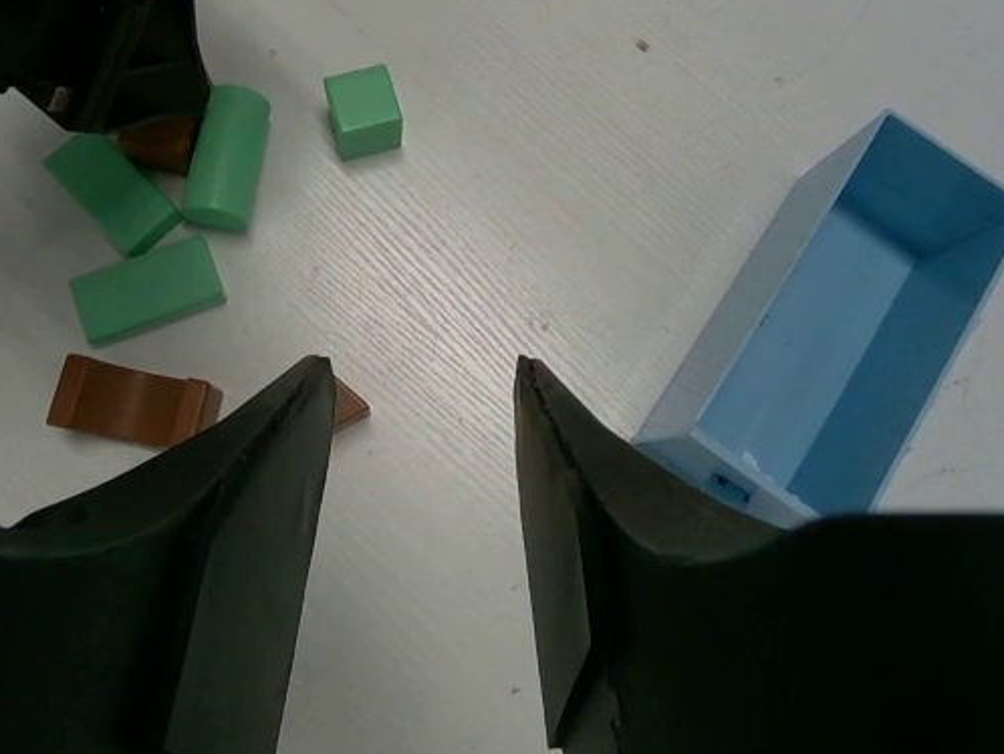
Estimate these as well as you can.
Prompt: To blur out the small blue open-topped box located at (793,404) for privacy, which half of the image should I blur, right or left?
Response: Right

Prompt: Suppose the green bar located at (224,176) moved straight down the image without any sideways drift. Would it end up in the left half of the frame?
Response: Yes

Prompt: Which side of the image, left or right, is nearer to the small blue open-topped box located at (793,404)?
Response: Right

